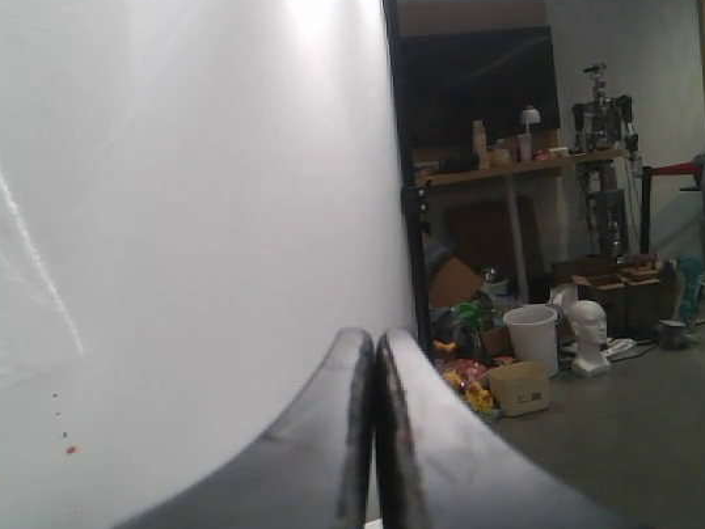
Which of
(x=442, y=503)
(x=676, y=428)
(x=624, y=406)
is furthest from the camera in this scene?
(x=624, y=406)

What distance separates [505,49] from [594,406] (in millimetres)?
2266

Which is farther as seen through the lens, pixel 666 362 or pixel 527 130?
pixel 527 130

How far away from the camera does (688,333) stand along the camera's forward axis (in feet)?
11.315

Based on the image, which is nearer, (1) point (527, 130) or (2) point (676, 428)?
(2) point (676, 428)

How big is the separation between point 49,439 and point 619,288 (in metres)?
3.382

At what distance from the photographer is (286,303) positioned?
75.8 cm

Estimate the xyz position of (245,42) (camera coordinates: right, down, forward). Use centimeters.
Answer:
(-11.9, -24.7, 71.0)

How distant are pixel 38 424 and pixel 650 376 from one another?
2.921m

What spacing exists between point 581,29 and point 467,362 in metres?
2.377

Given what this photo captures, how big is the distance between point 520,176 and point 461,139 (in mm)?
491

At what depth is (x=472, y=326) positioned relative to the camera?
11.405ft

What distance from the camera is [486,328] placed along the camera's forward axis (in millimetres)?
3489

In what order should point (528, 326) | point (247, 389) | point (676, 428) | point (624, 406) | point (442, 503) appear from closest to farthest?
point (442, 503), point (247, 389), point (676, 428), point (624, 406), point (528, 326)

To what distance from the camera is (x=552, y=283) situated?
12.597ft

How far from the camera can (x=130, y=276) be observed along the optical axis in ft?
2.299

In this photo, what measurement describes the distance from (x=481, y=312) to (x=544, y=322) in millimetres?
581

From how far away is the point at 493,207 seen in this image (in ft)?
13.384

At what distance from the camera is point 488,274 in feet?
13.476

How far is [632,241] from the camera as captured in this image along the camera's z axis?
4236 millimetres

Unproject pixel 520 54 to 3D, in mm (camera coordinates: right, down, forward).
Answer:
(1055, -1319, 3976)

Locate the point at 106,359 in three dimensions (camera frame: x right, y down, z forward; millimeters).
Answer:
(-262, 100, 705)

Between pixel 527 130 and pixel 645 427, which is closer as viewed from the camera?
pixel 645 427
